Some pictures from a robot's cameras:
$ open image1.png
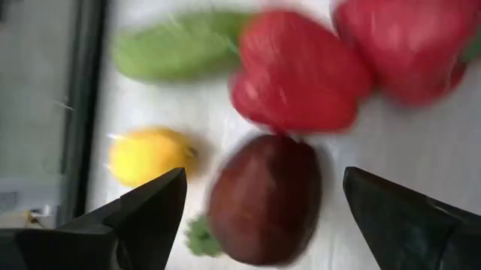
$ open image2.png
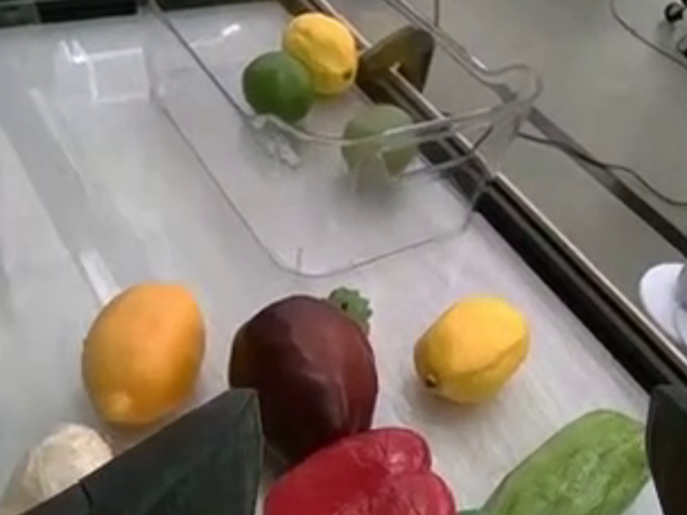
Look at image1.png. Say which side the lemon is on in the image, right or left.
left
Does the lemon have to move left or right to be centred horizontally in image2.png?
left
